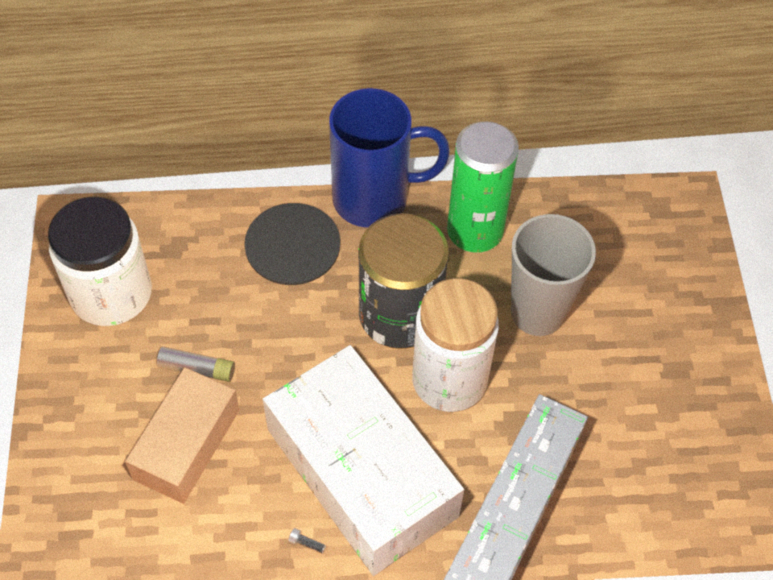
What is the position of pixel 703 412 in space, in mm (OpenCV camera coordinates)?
(273, 105, 1047)

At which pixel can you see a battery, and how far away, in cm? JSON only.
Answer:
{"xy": [196, 363], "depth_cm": 104.3}

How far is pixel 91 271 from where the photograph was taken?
3.285ft

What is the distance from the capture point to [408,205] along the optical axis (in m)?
1.15

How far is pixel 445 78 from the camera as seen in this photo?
2.06 meters

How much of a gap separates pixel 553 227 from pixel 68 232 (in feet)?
1.33

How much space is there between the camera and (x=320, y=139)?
78.08 inches

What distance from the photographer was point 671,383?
1061 millimetres

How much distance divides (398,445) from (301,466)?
3.36 inches

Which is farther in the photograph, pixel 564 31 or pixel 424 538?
pixel 564 31

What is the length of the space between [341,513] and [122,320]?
0.28 metres

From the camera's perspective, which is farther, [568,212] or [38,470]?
[568,212]

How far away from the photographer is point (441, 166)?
1117mm

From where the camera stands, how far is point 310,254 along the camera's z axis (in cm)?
111.8

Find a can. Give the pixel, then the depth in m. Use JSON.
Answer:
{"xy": [398, 275], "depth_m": 0.983}

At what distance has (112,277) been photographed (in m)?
1.01

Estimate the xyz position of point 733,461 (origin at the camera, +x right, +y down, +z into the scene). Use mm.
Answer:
(292, 145, 1024)

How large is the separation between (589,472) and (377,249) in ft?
0.84

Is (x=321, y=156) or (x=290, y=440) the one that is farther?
(x=321, y=156)
